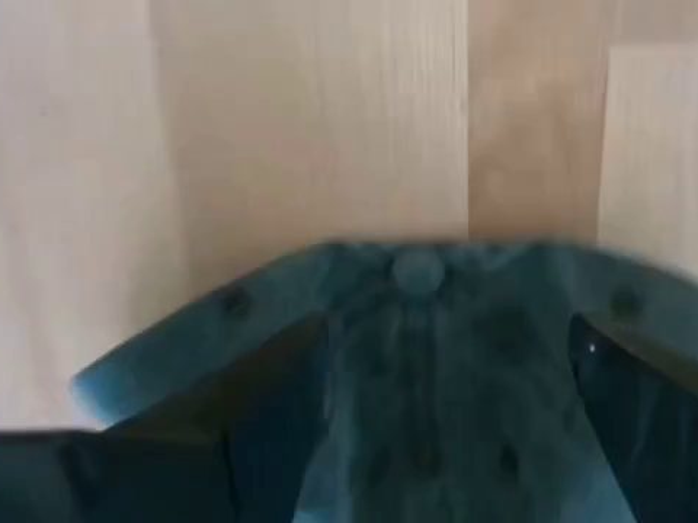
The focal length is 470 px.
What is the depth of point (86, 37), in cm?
13.2
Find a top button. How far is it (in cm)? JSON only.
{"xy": [416, 272], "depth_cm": 13.9}
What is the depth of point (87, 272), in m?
0.149
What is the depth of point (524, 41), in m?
0.151
